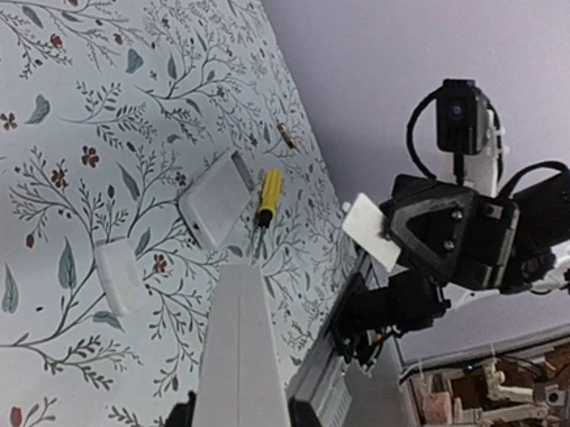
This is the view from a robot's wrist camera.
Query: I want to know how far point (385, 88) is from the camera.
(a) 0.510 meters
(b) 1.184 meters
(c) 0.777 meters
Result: c
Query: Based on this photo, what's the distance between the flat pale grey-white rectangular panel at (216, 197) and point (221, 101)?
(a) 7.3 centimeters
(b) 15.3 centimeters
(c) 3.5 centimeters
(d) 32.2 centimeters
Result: b
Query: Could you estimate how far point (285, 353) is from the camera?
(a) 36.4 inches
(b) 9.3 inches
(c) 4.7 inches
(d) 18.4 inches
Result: d
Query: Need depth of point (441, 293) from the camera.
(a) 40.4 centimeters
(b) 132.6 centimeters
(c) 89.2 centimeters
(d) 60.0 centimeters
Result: d
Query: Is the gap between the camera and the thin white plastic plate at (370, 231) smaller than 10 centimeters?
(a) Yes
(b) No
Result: b
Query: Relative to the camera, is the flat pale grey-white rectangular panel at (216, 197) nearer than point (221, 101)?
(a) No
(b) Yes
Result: b
